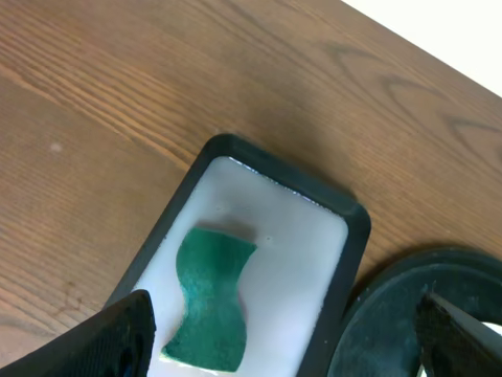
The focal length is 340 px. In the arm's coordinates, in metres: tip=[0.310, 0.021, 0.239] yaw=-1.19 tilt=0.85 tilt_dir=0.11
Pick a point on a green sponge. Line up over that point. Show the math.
Green sponge: pixel (209, 298)
Going straight down, the gripper lands at: (209, 312)
Offset right in the image ≈ -0.001 m
Offset up in the image ≈ 0.011 m
Image right, in the arm's axes = (cos(yaw), sin(yaw)) = (cos(-1.19), sin(-1.19)) = (0.372, -0.928)
Image up, in the arm's axes = (-sin(yaw), cos(yaw)) = (0.928, 0.372)
Move = offset right * image right + offset up * image up = -0.001 * (0.372, -0.928) + 0.011 * (0.928, 0.372) = (0.010, 0.005) m
Target = tip + move = (0.310, 0.021) + (0.010, 0.005) = (0.320, 0.026) m
Length of the move = sqrt(0.010^2 + 0.005^2) = 0.011 m
Lined up before the move (within 0.02 m)? 0.011 < 0.02, so yes
